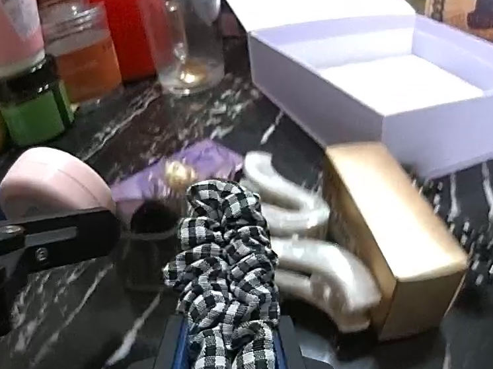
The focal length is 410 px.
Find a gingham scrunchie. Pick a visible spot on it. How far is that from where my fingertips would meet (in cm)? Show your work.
Where the fingertips would meet: pixel (233, 331), depth ≈ 12.9 cm
Gingham scrunchie: pixel (221, 274), depth ≈ 12.1 cm
Forward = object depth − fingertip depth = 12.1 − 12.9 = -0.8 cm
Right of the fingertips ≈ -0.4 cm
Down from the fingertips ≈ -2.0 cm
Distance = √(forward² + right² + down²) = √((-0.8)² + (-0.4)² + (-2.0)²) = 2.2 cm
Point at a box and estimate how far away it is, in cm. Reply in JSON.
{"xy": [331, 35], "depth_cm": 40.6}
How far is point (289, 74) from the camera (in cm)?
32.3
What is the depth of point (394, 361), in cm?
16.6
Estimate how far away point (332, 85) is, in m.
0.26
